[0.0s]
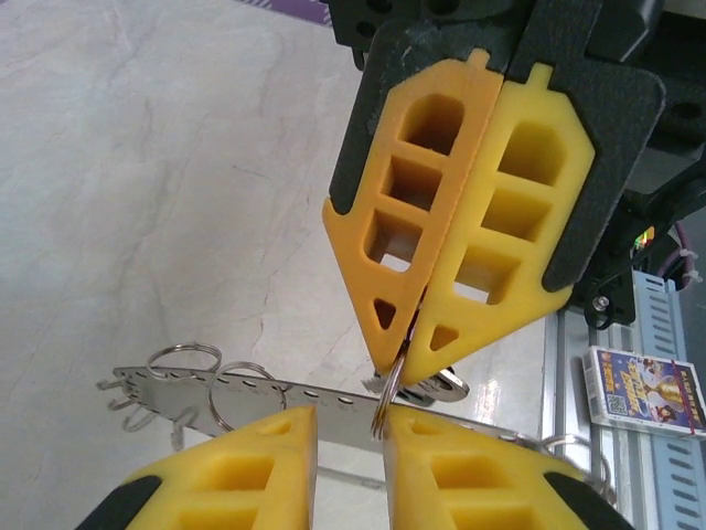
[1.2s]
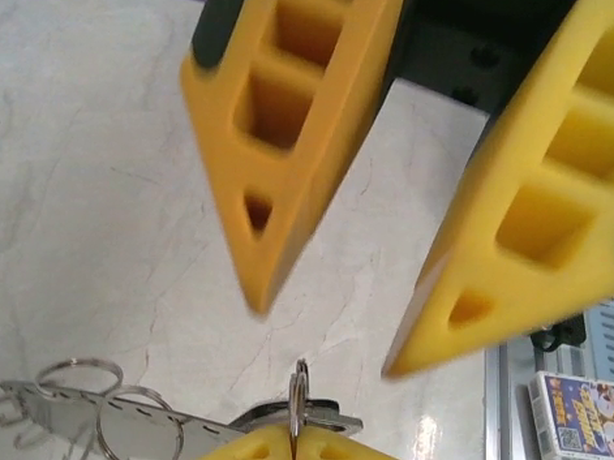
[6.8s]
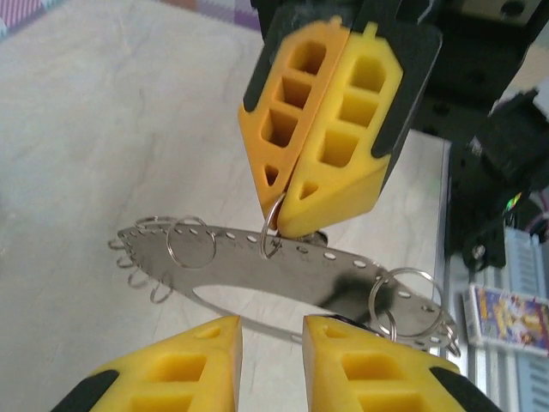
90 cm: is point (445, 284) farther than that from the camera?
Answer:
no
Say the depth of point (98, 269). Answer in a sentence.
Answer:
The distance from the camera to point (98, 269) comes out to 34.6 cm.
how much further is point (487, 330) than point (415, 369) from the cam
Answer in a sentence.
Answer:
From the camera, point (487, 330) is more distant than point (415, 369) by 27.0 cm.
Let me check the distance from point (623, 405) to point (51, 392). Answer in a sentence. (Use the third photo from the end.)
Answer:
The distance separating point (623, 405) and point (51, 392) is roughly 42.7 cm.
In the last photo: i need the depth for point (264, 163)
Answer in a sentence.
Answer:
Point (264, 163) sits 10.5 cm from the camera.
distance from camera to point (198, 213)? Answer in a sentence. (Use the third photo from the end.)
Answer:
The distance from the camera to point (198, 213) is 40.5 cm.
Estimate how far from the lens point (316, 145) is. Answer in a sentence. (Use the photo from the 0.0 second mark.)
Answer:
In camera coordinates, point (316, 145) has a depth of 47.3 cm.
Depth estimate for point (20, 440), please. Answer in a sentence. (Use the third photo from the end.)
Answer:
Point (20, 440) lies at roughly 28.9 cm from the camera.
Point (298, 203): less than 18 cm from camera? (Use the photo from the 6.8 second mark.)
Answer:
yes
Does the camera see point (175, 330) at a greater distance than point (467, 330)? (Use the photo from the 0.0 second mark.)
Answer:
yes
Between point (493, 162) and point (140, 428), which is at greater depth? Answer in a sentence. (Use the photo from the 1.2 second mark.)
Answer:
Looking at point (493, 162) and point (140, 428), the one further back is point (140, 428).
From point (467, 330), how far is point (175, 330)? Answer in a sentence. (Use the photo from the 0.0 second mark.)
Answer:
The distance separating point (467, 330) and point (175, 330) is roughly 30.6 cm.
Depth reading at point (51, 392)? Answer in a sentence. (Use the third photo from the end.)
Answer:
The estimated depth of point (51, 392) from the camera is 30.7 cm.
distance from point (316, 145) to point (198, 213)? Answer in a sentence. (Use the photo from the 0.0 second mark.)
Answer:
In the real scene, point (316, 145) and point (198, 213) are separated by 15.0 cm, point to point.
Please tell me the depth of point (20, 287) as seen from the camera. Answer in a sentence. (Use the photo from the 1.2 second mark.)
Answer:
By my estimate, point (20, 287) is 34.7 cm from the camera.
